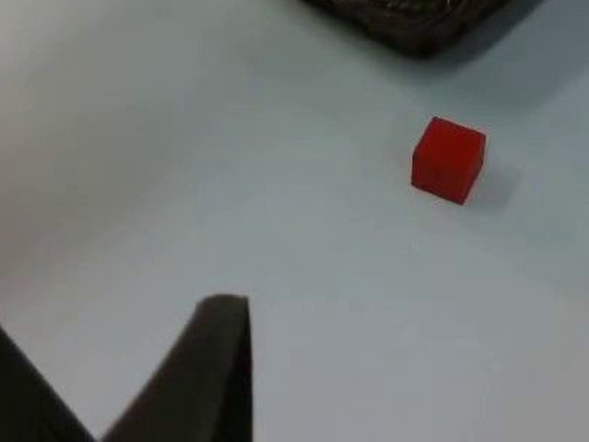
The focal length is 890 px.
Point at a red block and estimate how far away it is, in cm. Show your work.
Position in the image: (448, 155)
Endpoints: (433, 194), (461, 126)
Size in pixels = sqrt((461 - 433)^2 + (194 - 126)^2) = 74 px
Physical size: about 3.8 cm
Depth = focal length * physical size / size in pixels = 890 * 3.8 / 74 = 45.7 cm
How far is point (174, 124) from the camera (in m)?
0.519
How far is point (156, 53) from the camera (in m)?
0.558
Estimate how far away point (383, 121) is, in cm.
50.8
